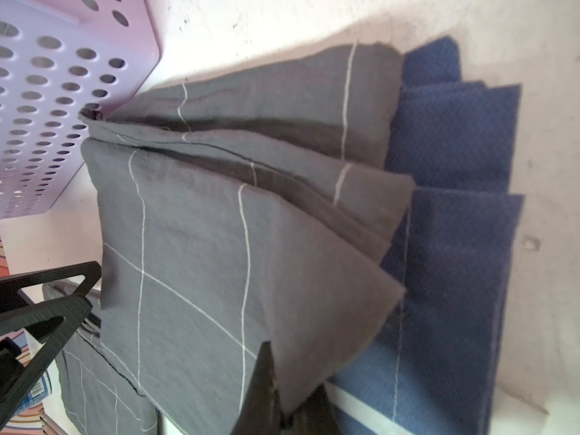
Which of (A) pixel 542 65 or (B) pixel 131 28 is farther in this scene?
(B) pixel 131 28

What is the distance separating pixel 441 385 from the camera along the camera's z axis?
0.081 meters

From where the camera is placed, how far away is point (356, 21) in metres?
0.091

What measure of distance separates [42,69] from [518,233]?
232mm

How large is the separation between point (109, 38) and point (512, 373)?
23.0 centimetres

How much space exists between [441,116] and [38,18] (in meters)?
0.174

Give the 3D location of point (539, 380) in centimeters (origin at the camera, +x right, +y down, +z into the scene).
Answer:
(8.3, 5.0, 7.9)

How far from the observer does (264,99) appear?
10.1 centimetres

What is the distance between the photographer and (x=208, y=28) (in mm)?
134

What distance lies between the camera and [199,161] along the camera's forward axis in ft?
0.402

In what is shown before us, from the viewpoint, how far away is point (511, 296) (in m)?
0.080

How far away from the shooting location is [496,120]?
0.223 feet

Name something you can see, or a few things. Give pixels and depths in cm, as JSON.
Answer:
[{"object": "blue cloth", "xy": [455, 226], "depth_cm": 7.3}]

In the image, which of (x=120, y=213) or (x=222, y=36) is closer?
(x=222, y=36)

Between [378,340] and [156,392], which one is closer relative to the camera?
[378,340]

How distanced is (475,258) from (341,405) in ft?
0.243

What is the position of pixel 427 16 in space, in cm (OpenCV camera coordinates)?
(4.6, -6.3, 8.1)

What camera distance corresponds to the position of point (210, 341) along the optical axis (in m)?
0.132
